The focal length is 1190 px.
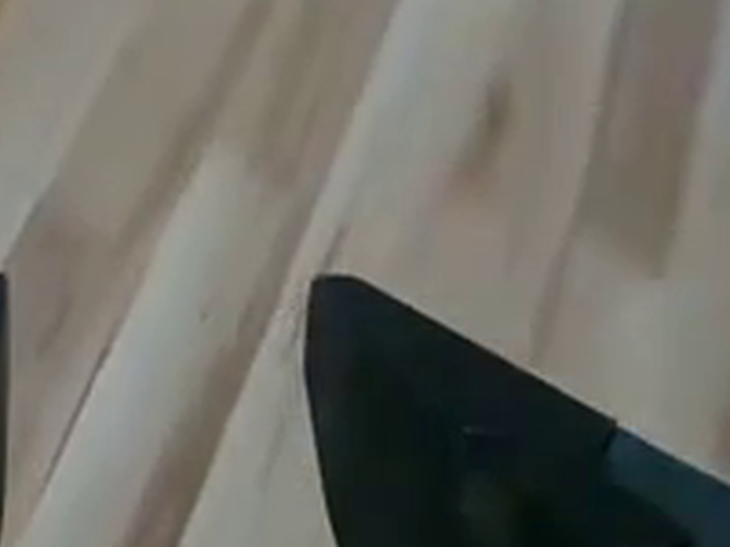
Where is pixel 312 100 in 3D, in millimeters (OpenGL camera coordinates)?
(-20, 65, -446)

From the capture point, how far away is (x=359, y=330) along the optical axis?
0.10 metres

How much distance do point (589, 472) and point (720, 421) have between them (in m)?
0.41

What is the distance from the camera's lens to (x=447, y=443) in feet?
0.27

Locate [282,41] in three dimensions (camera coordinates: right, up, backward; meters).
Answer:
(-0.031, 0.088, -0.449)

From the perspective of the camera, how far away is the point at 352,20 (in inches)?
18.41

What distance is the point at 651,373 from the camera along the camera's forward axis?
1.534 ft

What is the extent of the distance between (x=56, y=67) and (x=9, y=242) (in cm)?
7.0

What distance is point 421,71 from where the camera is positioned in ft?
1.55

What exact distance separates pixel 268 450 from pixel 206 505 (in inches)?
1.11

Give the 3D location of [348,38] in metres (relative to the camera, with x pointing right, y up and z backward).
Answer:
(-0.007, 0.091, -0.463)

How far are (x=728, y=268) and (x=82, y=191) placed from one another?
25.4 centimetres

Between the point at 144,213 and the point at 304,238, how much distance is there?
5.9 centimetres

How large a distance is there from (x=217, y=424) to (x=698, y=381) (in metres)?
0.19

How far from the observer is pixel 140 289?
39.1 cm

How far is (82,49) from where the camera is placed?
0.41m

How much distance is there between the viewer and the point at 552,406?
8.6 centimetres

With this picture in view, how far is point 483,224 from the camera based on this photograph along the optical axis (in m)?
0.46
